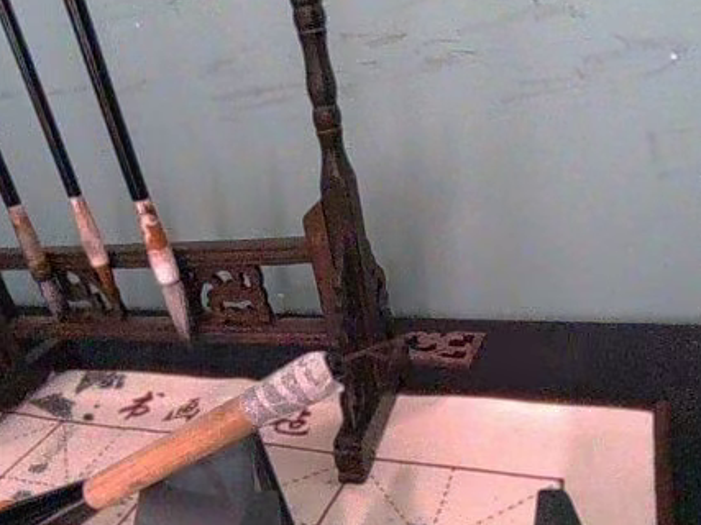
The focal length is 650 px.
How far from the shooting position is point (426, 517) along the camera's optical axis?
0.898 ft

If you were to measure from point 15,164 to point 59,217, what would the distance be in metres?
0.05

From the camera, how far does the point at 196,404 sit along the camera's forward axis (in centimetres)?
38.6

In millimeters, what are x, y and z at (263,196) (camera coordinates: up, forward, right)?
(45, 450, -59)

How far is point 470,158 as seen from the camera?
0.38 metres

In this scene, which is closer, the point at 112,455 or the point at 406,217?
the point at 112,455

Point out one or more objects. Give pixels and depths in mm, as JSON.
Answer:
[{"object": "brush", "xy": [171, 455], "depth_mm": 215}]

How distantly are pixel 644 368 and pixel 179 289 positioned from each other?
0.25 metres

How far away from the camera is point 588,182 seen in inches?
14.38

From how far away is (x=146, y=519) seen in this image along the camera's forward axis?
0.712 feet

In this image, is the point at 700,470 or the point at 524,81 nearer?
the point at 700,470

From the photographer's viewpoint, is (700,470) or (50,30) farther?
(50,30)

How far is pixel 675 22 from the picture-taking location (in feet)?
1.04

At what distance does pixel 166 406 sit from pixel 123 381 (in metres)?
0.05

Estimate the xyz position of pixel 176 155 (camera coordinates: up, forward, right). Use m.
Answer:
(0.074, 0.460, -0.120)

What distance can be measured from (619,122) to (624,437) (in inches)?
6.56

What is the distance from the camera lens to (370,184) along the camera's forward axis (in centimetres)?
41.6

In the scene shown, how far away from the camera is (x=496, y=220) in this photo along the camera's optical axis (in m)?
0.40
